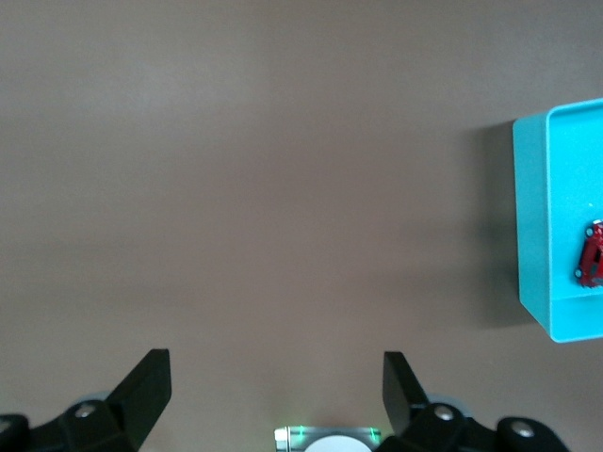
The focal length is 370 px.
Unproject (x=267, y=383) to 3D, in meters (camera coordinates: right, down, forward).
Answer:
(-0.067, 0.286, 0.665)

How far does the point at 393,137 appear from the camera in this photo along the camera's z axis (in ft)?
1.796

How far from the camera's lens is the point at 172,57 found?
1.749ft

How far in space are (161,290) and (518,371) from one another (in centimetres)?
64.0

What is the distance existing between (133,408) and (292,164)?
475 millimetres

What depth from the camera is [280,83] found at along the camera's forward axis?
53.5 cm

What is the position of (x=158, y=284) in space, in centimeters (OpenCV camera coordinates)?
(-24.9, 9.9, 62.4)

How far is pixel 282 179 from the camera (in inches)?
22.46

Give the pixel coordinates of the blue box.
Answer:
[542, 235]

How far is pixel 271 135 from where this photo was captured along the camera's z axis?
1.819ft

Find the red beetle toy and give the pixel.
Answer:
(592, 255)

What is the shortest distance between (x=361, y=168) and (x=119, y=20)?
41.5 centimetres

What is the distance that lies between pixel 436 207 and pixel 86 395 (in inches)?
28.51

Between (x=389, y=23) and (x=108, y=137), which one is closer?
(x=389, y=23)

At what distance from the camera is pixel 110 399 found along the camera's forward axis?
114mm

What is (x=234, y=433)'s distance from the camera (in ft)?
2.284

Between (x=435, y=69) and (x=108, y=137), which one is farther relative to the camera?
(x=108, y=137)

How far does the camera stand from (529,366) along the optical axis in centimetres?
63.2

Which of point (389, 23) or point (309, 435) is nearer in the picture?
point (389, 23)
